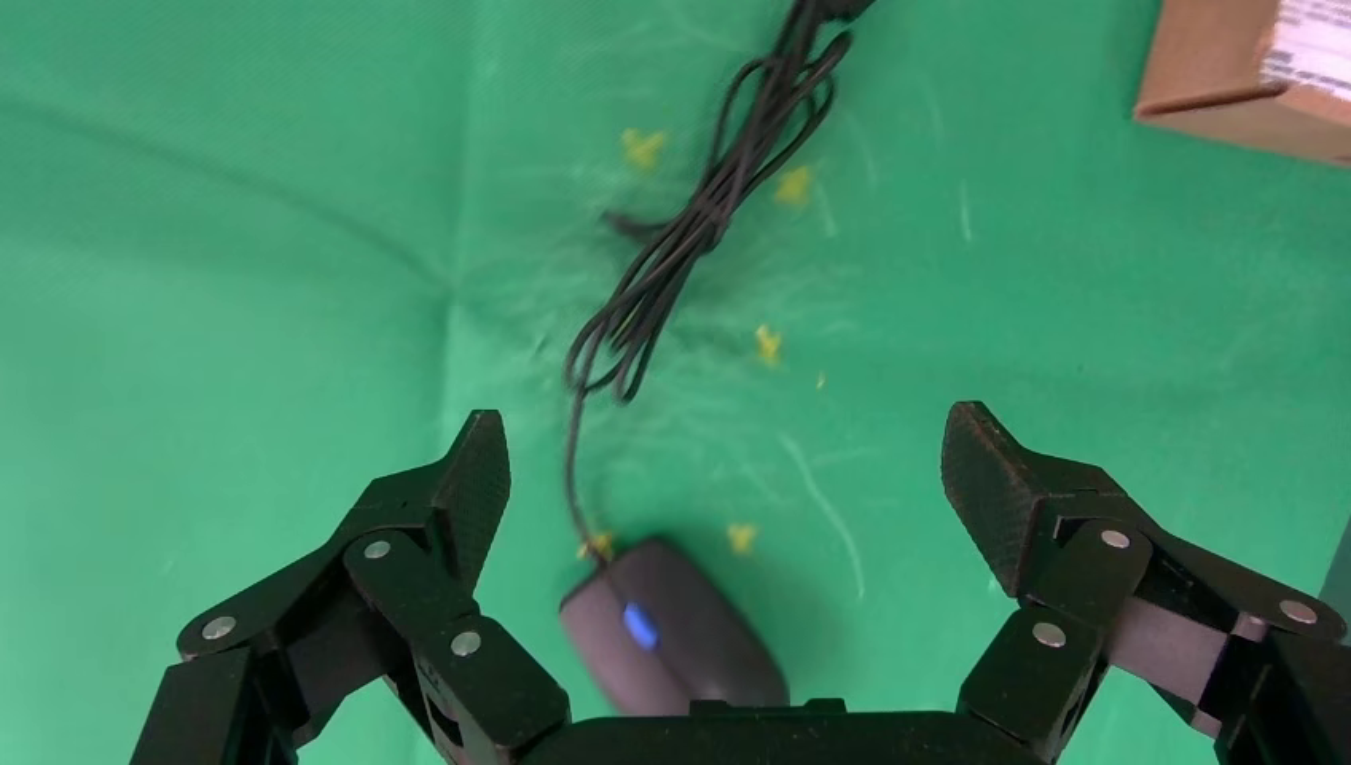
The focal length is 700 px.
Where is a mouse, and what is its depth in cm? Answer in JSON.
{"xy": [668, 644], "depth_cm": 26.0}
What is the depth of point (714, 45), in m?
0.227
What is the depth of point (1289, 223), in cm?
30.0
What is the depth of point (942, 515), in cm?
29.4
